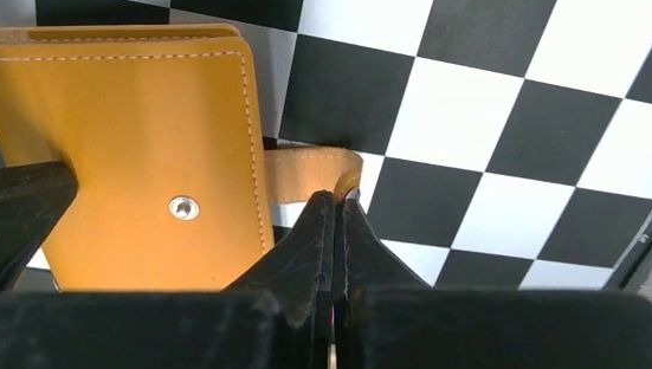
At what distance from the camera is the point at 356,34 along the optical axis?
145 millimetres

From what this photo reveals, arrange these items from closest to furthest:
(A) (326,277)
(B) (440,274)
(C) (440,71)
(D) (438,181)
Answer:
1. (A) (326,277)
2. (C) (440,71)
3. (D) (438,181)
4. (B) (440,274)

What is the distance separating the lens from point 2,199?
126mm

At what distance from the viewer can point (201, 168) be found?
0.147 meters

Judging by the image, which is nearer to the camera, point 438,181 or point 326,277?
point 326,277

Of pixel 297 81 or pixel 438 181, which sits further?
pixel 438 181

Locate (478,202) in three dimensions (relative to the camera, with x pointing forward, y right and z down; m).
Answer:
(0.181, 0.054, 0.006)

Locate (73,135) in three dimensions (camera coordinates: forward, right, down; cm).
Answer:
(14.1, -6.9, -1.4)

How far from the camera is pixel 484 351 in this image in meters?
0.033

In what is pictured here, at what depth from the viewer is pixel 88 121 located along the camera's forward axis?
13.9cm

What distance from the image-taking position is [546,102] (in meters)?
0.159

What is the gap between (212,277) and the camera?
169mm

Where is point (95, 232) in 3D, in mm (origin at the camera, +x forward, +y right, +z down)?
(159, -70, 14)

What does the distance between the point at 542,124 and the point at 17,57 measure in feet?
0.503

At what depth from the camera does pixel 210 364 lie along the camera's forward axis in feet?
0.107

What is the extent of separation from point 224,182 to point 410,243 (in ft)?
0.251

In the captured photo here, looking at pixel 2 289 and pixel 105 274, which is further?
pixel 105 274

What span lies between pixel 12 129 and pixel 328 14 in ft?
0.305

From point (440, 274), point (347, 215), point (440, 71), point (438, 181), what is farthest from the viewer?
point (440, 274)

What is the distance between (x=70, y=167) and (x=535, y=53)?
0.458 feet

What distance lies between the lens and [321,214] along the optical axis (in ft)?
0.419

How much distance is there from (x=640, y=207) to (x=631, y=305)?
178 millimetres

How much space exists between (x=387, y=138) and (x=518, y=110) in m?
0.043
